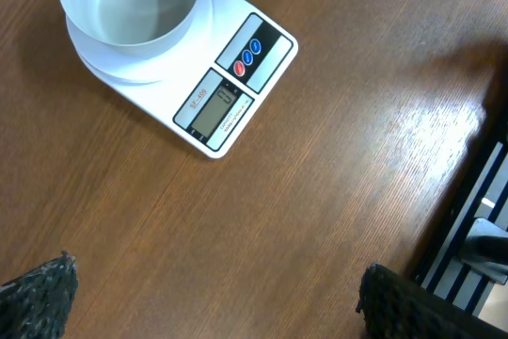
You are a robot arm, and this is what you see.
The side of the gripper that the scale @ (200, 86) is on is the left.
The end-effector-frame vertical offset from the gripper line to the scale comes out to 1.3 cm up.
The remaining forward travel before the fingers are even with the scale is 24.0 cm.
